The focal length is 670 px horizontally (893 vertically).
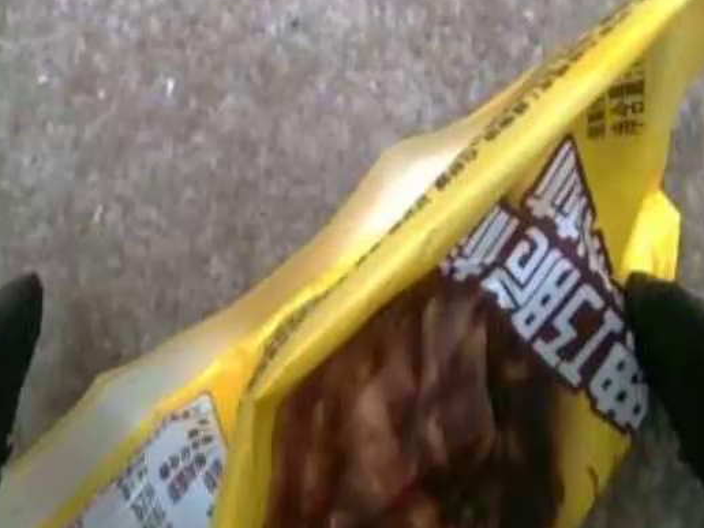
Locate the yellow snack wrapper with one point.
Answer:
(379, 414)

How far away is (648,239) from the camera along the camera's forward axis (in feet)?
0.439

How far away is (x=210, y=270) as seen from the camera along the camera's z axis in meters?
0.150

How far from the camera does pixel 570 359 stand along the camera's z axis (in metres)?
0.128

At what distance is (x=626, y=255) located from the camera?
13.3 cm
